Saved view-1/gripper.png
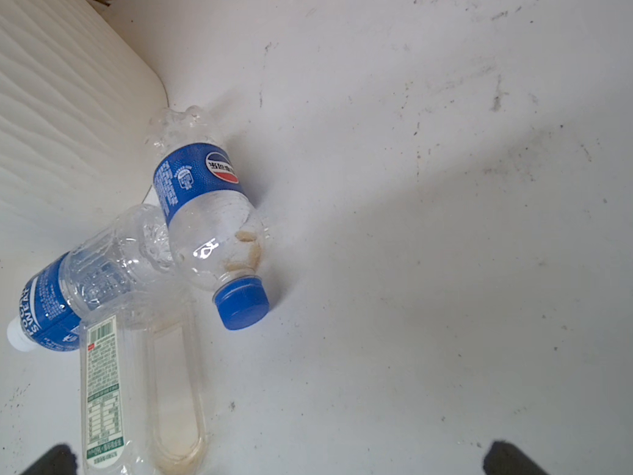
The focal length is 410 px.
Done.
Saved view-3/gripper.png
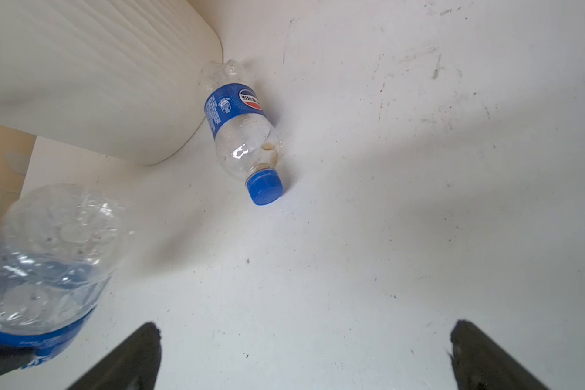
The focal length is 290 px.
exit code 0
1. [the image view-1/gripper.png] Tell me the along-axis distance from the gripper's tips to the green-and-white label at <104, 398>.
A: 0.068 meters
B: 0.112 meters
B
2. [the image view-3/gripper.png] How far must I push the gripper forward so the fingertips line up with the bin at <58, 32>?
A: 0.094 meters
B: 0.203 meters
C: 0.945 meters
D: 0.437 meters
B
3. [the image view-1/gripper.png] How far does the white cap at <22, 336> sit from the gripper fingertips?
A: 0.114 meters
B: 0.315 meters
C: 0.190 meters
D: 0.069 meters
B
